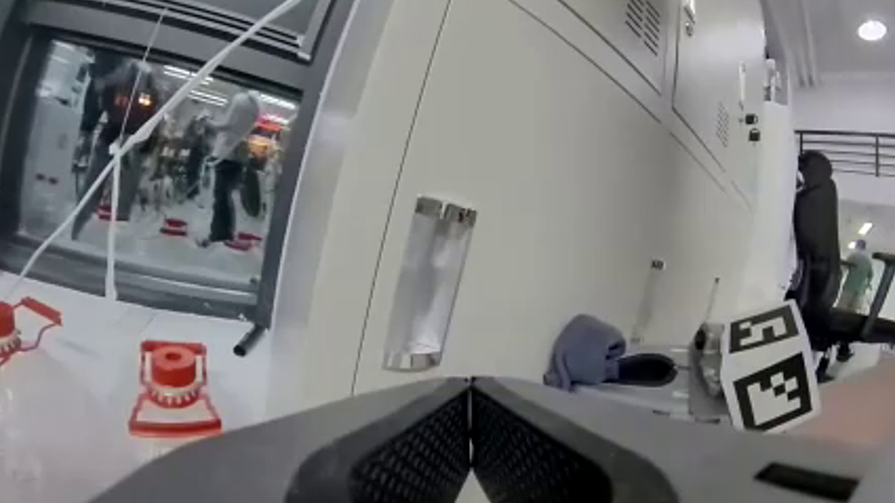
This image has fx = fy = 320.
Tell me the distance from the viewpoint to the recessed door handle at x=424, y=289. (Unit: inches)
7.2 inches
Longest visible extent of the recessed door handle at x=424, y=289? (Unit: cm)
10.7 centimetres
